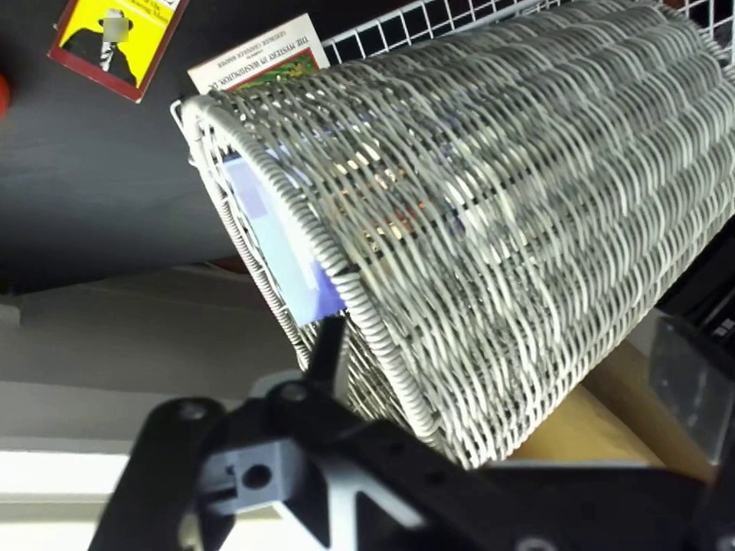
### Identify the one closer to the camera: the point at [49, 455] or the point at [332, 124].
The point at [332, 124].

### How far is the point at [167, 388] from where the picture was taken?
0.880 m.

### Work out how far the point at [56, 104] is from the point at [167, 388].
0.428 m.

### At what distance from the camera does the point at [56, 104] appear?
0.705 m.

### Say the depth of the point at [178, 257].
0.828 m.

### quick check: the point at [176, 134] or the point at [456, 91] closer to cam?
The point at [456, 91].

